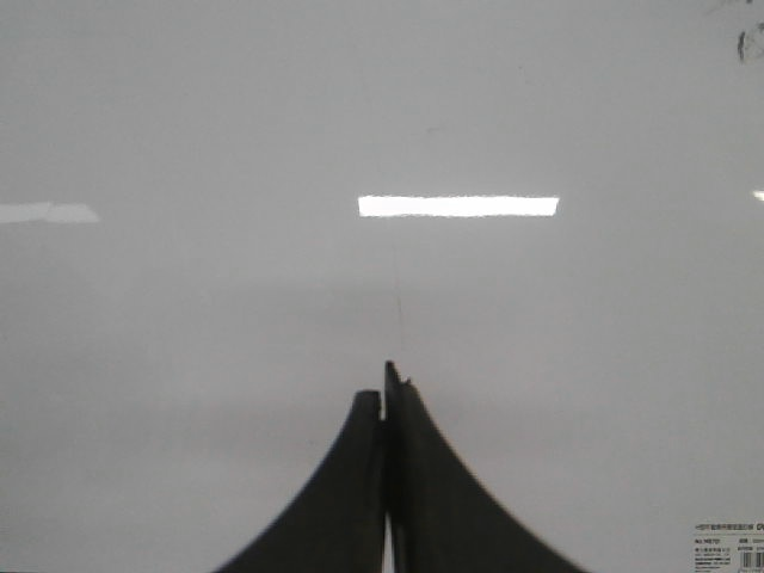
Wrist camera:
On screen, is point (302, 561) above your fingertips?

No.

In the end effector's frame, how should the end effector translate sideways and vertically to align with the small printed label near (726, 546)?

Move the gripper 18.3 centimetres to the right and 17.9 centimetres down.

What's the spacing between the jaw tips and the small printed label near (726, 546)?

Around 29.7 centimetres, I'd say.

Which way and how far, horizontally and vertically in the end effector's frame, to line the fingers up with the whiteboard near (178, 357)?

The sideways and vertical offset from the gripper's axis to the whiteboard near (178, 357) is 11.5 centimetres to the left and 8.8 centimetres down.

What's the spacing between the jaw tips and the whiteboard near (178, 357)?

Around 23.9 centimetres, I'd say.

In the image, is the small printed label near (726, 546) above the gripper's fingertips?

No.

